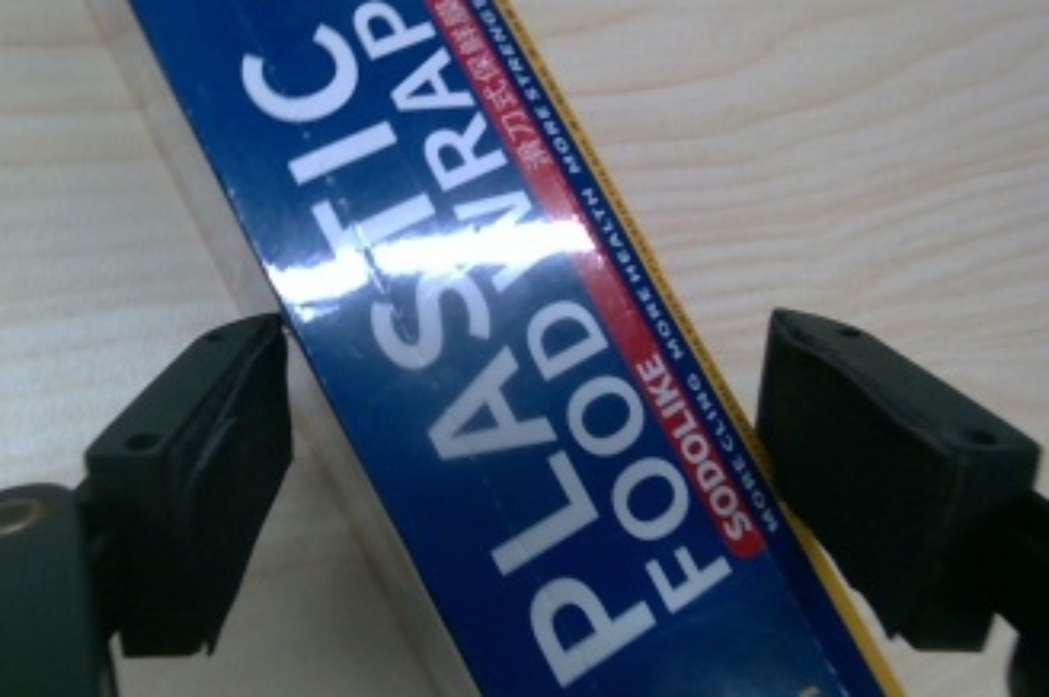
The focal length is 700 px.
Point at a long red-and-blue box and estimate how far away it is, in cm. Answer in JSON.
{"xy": [625, 577], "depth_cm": 8.4}
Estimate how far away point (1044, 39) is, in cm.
22.4
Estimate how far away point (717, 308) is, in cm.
16.2
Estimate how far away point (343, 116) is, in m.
0.087
